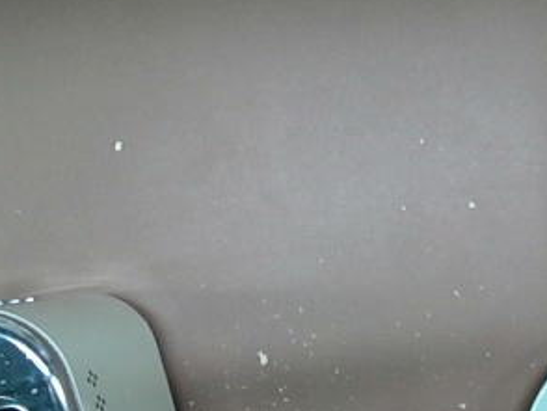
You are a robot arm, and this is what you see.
**Work out how far pixel (466, 404) is from pixel (343, 97). In mm, please.**
233 mm

**Work out how far pixel (425, 250) is from pixel (69, 164). In mm, please.**
254 mm

**Work out how far pixel (66, 371) is from pixel (293, 151). In mm, please.**
234 mm

**From where this photo was taken, how far away is pixel (293, 151)? In mm, please.**
513 mm

**Is pixel (466, 404) nearer than 200 mm to the camera or not? Return a boolean.**
false

